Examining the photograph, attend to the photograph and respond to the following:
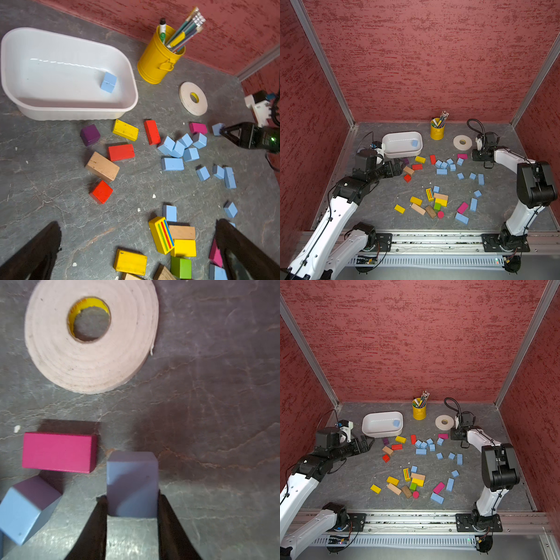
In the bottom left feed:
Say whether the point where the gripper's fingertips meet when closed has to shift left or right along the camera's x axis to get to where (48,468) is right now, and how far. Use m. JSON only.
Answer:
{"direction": "left", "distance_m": 0.071}

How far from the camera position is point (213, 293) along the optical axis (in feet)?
0.472

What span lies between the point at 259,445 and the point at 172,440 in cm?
6.9

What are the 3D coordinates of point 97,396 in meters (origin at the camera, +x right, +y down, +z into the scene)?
(-0.040, -0.020, 0.143)

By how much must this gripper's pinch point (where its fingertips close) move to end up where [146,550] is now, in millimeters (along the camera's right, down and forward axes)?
(11, 53, 38)

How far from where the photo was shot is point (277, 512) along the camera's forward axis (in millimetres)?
133

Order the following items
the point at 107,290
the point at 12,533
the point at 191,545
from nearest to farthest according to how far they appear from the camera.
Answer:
the point at 191,545
the point at 12,533
the point at 107,290

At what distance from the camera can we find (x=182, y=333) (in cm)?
14.3

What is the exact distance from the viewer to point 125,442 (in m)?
0.140

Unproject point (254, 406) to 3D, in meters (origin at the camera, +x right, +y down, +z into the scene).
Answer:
(0.095, -0.011, 0.137)

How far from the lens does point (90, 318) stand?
14.6cm

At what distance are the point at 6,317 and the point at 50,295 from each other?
0.183 feet

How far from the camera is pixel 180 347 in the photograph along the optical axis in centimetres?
14.2

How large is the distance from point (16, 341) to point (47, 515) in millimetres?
158

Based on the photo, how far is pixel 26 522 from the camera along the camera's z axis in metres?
0.111

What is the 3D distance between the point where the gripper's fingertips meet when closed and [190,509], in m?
0.065

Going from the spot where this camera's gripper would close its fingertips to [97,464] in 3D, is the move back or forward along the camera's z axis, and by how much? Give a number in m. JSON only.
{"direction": "forward", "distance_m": 0.044}

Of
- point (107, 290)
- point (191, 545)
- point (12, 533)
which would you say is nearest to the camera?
point (191, 545)

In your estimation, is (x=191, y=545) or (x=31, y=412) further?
(x=31, y=412)

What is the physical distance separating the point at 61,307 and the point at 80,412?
9.0cm

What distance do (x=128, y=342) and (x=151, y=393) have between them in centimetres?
4.5

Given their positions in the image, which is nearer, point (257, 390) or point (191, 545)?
point (191, 545)

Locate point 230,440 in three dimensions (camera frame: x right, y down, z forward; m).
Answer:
(0.075, 0.016, 0.137)

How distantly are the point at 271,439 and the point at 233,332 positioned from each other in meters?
0.090

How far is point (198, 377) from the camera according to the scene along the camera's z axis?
0.461ft

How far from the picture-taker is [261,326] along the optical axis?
0.141 metres
